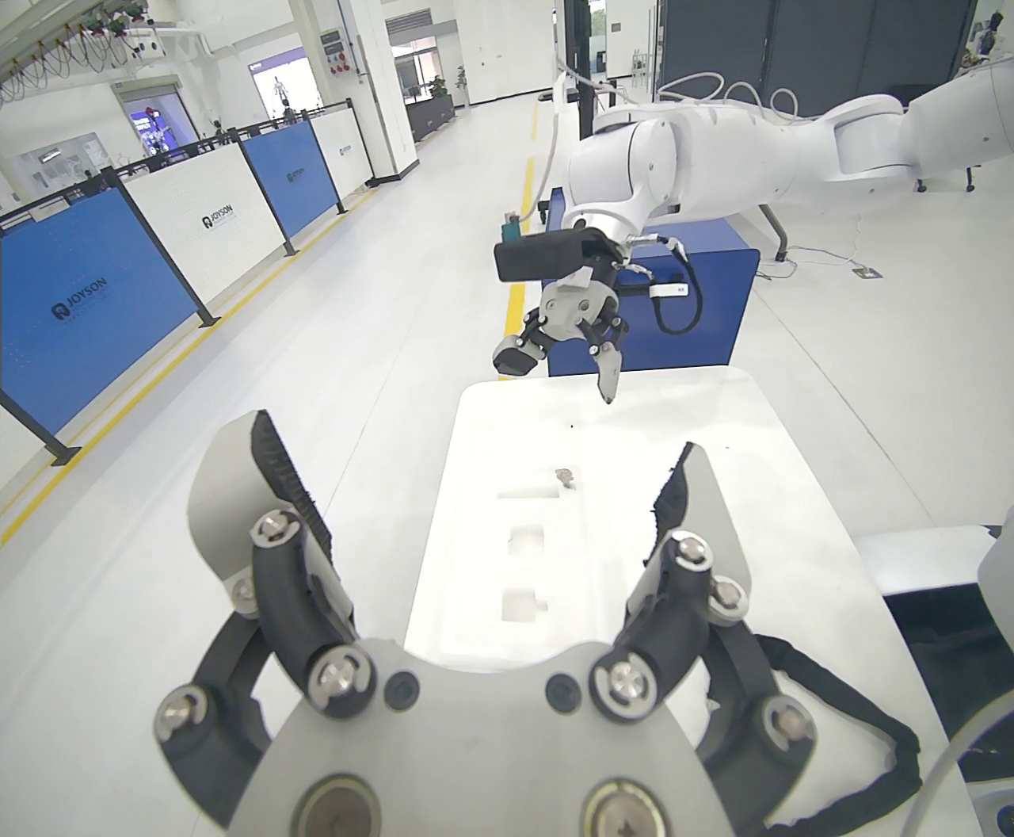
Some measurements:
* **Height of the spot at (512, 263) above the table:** 401 mm.
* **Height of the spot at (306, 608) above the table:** 446 mm.
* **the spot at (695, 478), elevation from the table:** 426 mm.
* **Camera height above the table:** 514 mm.
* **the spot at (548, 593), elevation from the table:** 25 mm.
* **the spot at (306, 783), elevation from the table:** 448 mm.
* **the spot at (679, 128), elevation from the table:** 459 mm.
